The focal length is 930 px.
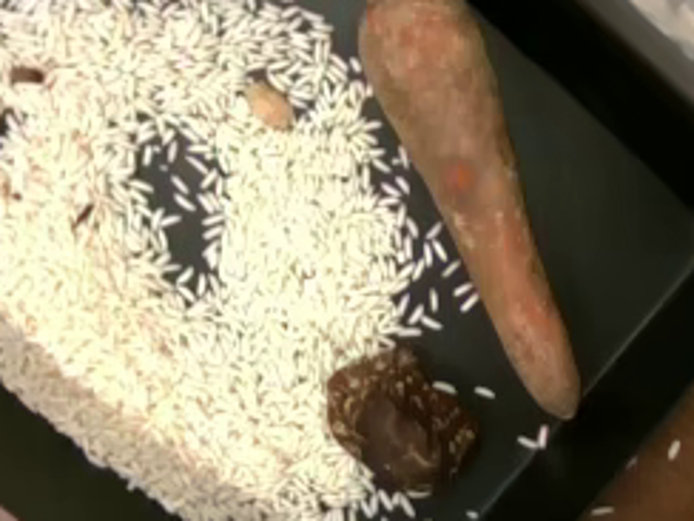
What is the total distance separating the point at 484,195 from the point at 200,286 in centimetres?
8.6

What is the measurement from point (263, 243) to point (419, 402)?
0.206 feet

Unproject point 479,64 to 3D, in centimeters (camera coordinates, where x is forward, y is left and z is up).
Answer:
(24.1, -3.5, 5.1)

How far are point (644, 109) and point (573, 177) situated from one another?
0.107ft

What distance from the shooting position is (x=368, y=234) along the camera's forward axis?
0.886 ft

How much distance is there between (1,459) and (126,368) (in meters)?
0.04

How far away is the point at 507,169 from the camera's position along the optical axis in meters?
0.24

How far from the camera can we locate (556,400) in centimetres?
25.5

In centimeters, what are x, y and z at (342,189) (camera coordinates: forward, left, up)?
(27.0, 0.0, 2.0)

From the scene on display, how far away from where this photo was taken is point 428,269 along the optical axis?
0.884ft

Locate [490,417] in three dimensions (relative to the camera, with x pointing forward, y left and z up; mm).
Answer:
(270, -43, -46)

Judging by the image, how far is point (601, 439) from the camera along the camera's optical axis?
247 millimetres

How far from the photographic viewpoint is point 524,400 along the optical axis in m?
0.27

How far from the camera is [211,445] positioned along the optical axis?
0.27 m

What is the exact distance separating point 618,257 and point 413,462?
85 millimetres

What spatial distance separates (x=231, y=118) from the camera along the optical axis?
0.27 meters

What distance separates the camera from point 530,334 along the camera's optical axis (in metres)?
0.25
